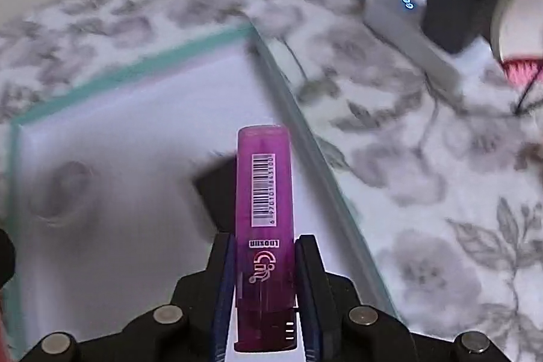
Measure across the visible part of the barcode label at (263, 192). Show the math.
Physical span: about 2.6 cm
Endpoints: (262, 153), (264, 226)
Span in the image = sqrt((264 - 262)^2 + (226 - 153)^2) = 73 px
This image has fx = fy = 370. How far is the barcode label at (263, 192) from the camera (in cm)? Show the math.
Distance = focal length * physical span / span in the image = 370 * 2.6 / 73 = 13.2 cm
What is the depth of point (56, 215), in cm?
25.5
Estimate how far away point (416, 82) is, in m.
0.282
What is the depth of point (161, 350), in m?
0.070
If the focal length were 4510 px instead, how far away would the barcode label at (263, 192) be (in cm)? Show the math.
Distance = focal length * physical span / span in the image = 4510 * 2.6 / 73 = 160.6 cm
